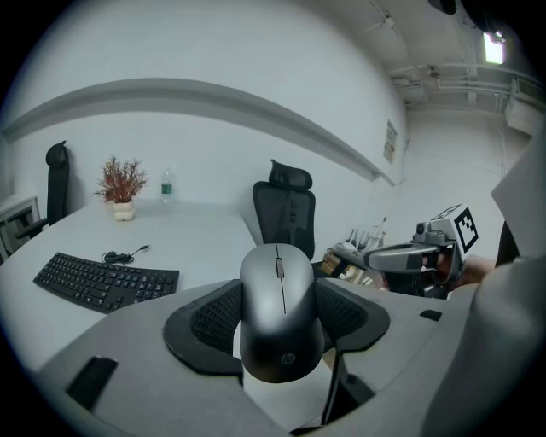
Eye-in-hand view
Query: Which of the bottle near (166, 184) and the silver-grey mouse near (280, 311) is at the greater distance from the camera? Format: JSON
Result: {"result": "bottle"}
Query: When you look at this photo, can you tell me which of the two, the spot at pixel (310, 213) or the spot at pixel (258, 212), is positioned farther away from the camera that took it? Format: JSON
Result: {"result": "spot at pixel (310, 213)"}
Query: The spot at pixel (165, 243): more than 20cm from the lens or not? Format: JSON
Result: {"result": true}
